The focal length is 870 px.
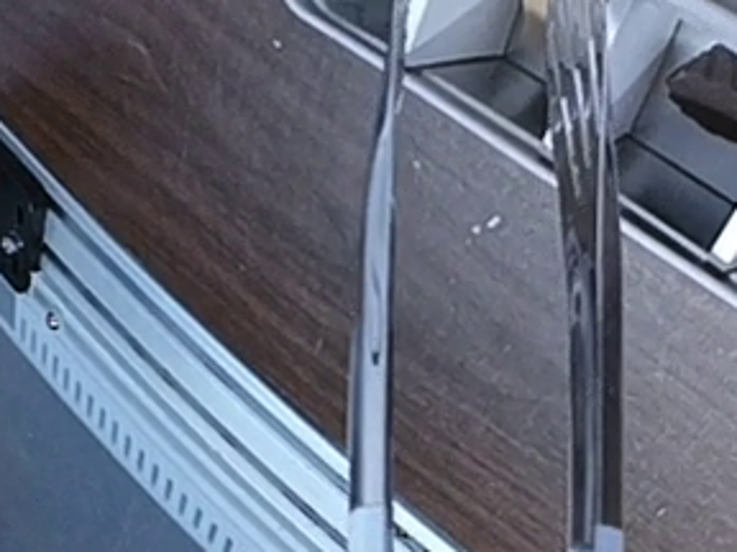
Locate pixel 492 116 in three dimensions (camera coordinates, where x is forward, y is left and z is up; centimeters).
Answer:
(20.2, -2.9, 3.8)

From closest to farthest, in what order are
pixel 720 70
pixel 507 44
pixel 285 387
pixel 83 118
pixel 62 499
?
1. pixel 720 70
2. pixel 507 44
3. pixel 285 387
4. pixel 83 118
5. pixel 62 499

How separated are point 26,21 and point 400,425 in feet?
0.877

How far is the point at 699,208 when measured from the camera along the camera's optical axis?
21.1cm

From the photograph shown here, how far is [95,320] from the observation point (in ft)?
1.420

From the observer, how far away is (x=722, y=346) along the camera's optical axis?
0.233 m

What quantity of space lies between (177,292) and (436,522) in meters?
0.150

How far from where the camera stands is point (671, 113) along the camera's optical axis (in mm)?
216

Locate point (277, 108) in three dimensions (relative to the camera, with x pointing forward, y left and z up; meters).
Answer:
(0.309, 0.033, 0.060)

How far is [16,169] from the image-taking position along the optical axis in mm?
428

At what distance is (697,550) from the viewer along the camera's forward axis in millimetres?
259

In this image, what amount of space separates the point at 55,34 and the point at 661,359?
30.7cm

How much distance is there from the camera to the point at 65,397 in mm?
475

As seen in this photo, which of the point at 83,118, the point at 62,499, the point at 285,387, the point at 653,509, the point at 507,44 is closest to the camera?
the point at 507,44

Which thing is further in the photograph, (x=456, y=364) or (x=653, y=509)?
(x=456, y=364)

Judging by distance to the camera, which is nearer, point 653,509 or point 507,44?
point 507,44

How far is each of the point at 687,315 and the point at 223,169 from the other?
0.609 feet

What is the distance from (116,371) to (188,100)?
0.159m

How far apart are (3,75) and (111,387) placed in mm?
172

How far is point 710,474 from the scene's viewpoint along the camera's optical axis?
0.811ft

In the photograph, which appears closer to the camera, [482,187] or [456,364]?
[482,187]

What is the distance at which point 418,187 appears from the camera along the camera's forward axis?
28.2 centimetres

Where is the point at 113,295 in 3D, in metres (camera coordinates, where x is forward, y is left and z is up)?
(0.415, 0.125, -0.010)
